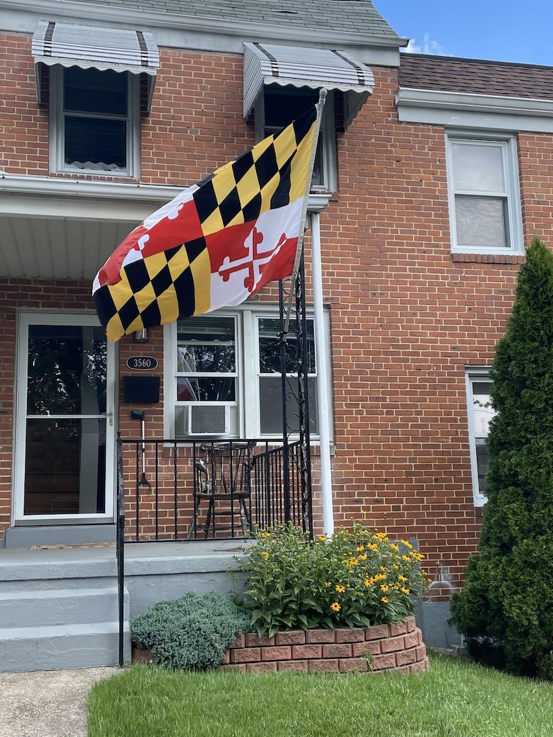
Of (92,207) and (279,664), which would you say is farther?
(92,207)

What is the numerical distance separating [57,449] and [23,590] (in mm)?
2366

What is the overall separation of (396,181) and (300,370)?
3.18 meters

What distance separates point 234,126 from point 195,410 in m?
3.06

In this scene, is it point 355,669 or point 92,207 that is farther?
point 92,207

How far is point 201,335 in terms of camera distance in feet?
25.2

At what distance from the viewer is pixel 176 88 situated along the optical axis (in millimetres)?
7882

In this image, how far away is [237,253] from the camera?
5.61m

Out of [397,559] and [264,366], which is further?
[264,366]

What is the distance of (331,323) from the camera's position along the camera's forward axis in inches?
303

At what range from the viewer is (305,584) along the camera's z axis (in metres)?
4.89

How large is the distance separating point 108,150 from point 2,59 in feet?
4.40

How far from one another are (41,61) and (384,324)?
13.8 feet

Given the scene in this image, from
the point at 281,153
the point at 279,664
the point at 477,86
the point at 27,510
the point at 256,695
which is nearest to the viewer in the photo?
the point at 256,695

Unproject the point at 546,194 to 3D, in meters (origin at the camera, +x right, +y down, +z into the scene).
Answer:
(3.09, -1.99, 8.64)

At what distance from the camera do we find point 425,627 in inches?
286

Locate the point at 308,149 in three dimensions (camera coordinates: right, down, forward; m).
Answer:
(0.24, -1.61, 5.51)

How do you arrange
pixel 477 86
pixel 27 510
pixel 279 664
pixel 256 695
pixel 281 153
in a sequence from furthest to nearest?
pixel 477 86
pixel 27 510
pixel 281 153
pixel 279 664
pixel 256 695

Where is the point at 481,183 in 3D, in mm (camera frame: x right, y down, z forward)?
(2347, -2116, 8653)

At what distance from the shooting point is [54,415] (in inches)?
286

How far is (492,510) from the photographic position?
6100mm

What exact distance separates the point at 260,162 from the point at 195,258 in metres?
0.88

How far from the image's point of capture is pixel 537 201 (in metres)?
8.58
